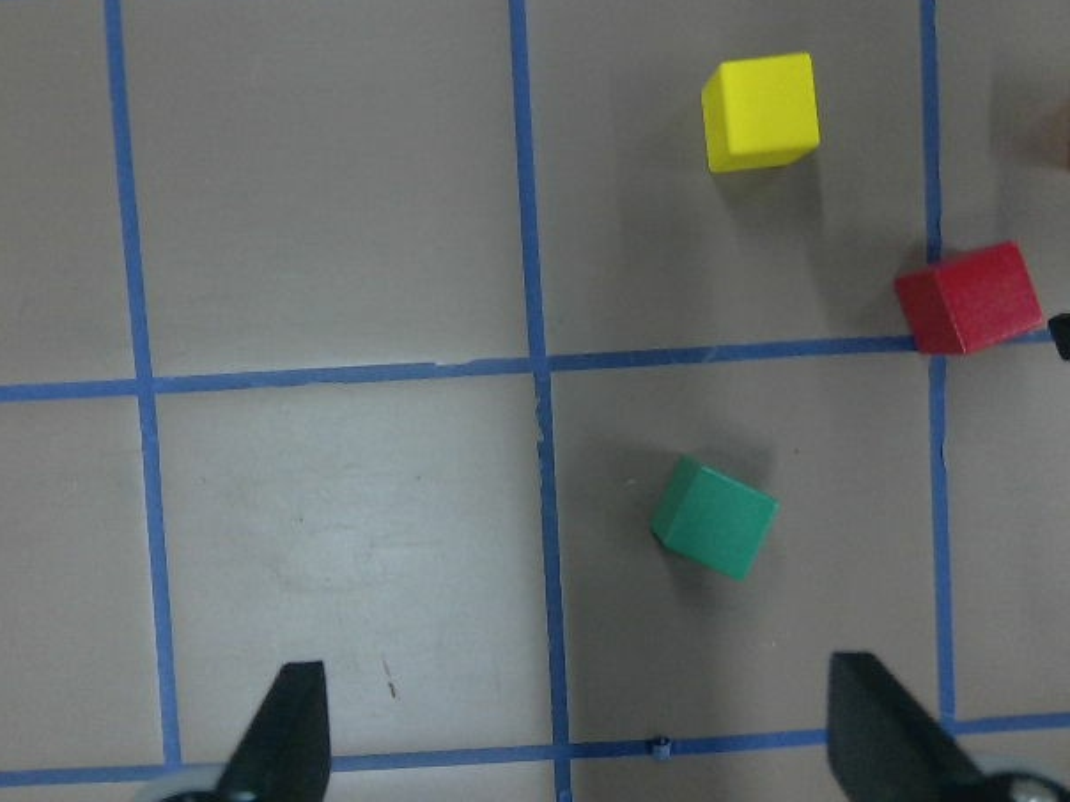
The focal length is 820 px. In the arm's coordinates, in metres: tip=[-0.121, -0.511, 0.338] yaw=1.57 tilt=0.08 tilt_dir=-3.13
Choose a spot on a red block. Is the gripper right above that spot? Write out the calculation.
Red block: pixel (973, 301)
Going straight down, the gripper lands at: (530, 460)
Error right in the image ≈ 0.241 m
Error up in the image ≈ 0.089 m
Image right, in the arm's axes = (cos(yaw), sin(yaw)) = (cos(1.57), sin(1.57)) = (0.001, 1.000)
Image up, in the arm's axes = (-sin(yaw), cos(yaw)) = (-1.000, 0.001)
Move = error right * image right + error up * image up = 0.241 * (0.001, 1.000) + 0.089 * (-1.000, 0.001) = (-0.089, 0.241) m
Target = tip + move = (-0.121, -0.511) + (-0.089, 0.241) = (-0.210, -0.270) m
Length of the move = sqrt((-0.089)^2 + 0.241^2) = 0.257 m
Lined up (within 0.02 m)? 0.257 >= 0.02, so no
